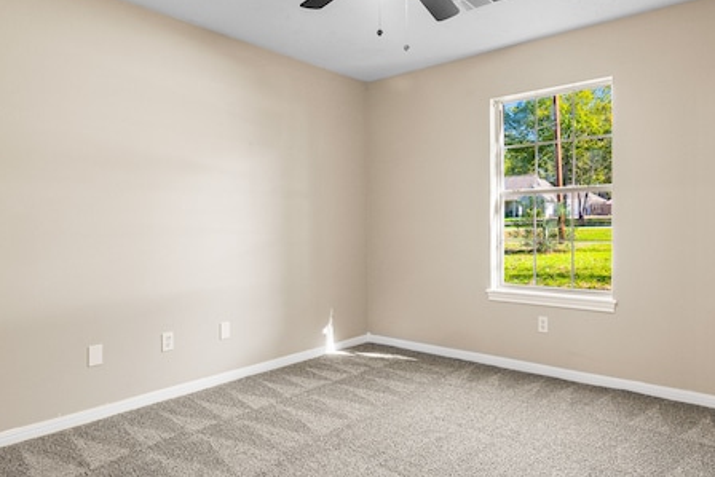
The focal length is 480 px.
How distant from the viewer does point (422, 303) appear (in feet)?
15.0

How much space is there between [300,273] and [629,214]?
270cm

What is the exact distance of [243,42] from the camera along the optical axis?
12.8 ft

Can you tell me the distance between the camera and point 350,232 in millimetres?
4849

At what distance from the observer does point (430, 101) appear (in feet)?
14.5

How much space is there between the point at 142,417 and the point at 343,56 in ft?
10.3

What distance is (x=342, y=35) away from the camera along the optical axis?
12.2 feet

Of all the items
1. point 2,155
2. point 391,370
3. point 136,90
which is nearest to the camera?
point 2,155

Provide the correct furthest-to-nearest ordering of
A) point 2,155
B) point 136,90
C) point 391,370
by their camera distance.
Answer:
1. point 391,370
2. point 136,90
3. point 2,155

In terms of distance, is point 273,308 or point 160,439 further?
point 273,308

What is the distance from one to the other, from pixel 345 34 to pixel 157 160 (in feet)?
5.47

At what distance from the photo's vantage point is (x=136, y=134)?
10.8ft

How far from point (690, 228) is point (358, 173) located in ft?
9.58

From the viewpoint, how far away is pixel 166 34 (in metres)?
3.43

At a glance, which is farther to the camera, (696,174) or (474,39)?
(474,39)

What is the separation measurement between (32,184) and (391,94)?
10.1 ft

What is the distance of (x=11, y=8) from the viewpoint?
2782mm

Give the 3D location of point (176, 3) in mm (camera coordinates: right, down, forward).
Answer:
(-1189, -1557, 3228)

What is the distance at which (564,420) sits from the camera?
292 centimetres

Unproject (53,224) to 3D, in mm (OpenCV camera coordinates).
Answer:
(-1765, -91, 2958)

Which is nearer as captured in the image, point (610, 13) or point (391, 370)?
point (610, 13)

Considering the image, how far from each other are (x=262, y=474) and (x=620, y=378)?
99.6 inches

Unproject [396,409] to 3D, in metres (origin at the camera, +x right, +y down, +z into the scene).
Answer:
(0.26, 1.10, 3.19)
